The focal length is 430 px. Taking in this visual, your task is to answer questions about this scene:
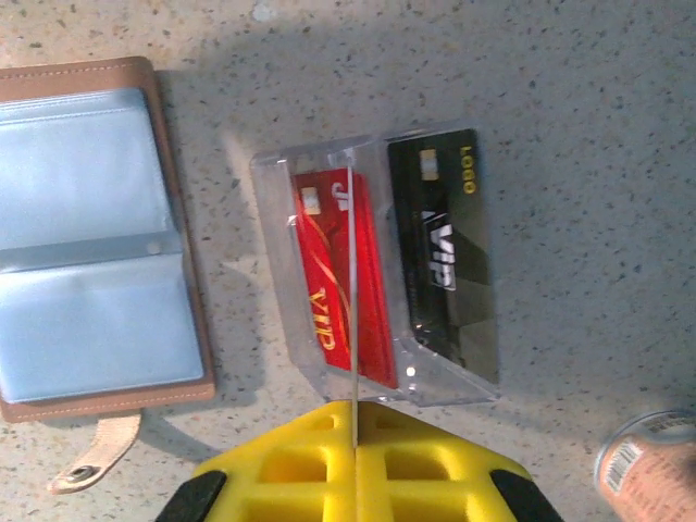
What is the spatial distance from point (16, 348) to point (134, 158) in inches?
4.18

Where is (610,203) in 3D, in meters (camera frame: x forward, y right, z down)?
(0.209, 0.129, -0.031)

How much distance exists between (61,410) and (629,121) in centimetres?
30.8

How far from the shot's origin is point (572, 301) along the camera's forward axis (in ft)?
0.724

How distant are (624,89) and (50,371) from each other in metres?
0.300

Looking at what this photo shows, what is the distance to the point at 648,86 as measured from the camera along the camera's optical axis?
0.646 feet

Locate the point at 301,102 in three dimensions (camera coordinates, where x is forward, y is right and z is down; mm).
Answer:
(188, -21, -72)

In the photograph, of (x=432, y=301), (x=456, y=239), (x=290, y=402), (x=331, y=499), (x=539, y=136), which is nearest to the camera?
(x=331, y=499)

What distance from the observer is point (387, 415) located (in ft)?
0.268

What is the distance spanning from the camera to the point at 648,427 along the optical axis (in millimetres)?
232

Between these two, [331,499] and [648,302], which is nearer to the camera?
[331,499]

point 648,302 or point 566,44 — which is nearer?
point 566,44

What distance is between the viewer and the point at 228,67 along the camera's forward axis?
183 mm

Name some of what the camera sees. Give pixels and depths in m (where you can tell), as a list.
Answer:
- clear tray (274, 228)
- red card (337, 272): 0.171 m
- black card (451, 261): 0.158 m

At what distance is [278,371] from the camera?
218mm

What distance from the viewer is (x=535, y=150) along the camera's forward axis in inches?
7.89

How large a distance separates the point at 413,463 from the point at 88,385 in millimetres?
191

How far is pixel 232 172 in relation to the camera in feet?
0.634
